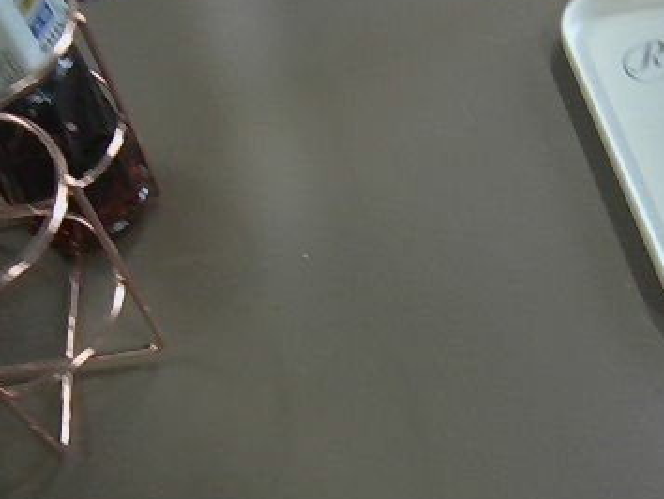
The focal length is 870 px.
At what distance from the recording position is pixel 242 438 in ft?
1.199

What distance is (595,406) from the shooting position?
357 millimetres

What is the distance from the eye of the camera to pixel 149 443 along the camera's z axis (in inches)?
14.49

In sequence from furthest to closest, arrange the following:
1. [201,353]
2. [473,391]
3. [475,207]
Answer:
[475,207]
[201,353]
[473,391]

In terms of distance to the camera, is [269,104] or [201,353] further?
[269,104]

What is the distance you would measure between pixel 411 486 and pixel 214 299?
0.129 metres

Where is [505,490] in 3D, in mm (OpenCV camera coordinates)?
(69, 96, 339)

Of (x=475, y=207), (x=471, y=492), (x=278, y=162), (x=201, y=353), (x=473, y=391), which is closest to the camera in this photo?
(x=471, y=492)

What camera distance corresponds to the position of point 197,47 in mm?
508

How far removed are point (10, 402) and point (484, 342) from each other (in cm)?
20.3

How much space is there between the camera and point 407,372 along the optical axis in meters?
0.375

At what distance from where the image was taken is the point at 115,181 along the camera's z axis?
0.404 meters

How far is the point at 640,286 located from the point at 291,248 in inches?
6.37

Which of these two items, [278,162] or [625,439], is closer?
[625,439]

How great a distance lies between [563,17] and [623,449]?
24.5 centimetres

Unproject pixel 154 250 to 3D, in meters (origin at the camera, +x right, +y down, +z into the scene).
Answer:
(-0.086, 0.001, 0.427)

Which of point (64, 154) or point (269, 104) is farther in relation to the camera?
point (269, 104)

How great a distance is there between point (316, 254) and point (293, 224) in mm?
22

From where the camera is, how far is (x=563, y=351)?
373mm

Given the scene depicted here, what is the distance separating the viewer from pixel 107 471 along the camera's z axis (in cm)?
36.3

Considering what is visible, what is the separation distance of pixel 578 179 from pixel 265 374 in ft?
0.590

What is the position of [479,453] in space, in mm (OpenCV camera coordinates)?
(60, 83, 350)

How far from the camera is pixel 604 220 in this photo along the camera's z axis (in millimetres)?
411
